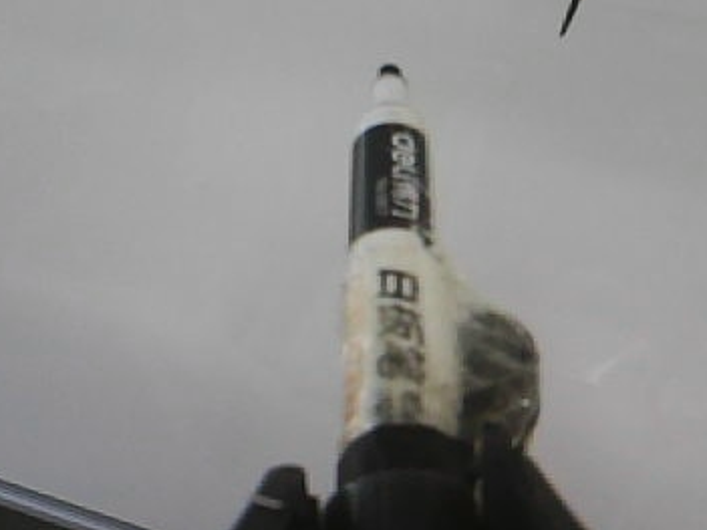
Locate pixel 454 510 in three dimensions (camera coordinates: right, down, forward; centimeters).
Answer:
(1.0, 2.5, 9.9)

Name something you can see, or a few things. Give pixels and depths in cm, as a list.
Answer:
- marker (395, 260): 14.9 cm

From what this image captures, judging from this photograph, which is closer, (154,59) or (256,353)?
(154,59)

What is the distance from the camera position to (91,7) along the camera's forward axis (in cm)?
38.0

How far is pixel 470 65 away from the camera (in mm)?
333

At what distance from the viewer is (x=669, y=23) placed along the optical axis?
0.992ft

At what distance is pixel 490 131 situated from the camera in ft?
1.120

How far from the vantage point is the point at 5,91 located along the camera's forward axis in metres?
0.416

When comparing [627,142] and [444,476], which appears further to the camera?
[627,142]

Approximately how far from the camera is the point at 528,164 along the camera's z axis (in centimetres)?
34.1

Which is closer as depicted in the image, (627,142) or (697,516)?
(627,142)

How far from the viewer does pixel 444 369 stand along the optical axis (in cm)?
13.6

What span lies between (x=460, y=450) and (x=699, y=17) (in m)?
0.221

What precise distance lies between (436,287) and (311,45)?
8.74 inches

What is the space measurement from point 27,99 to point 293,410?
17.1 centimetres

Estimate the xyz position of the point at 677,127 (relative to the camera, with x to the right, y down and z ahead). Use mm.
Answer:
(104, -44, 316)

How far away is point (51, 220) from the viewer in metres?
0.440

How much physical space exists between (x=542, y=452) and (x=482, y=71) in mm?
157
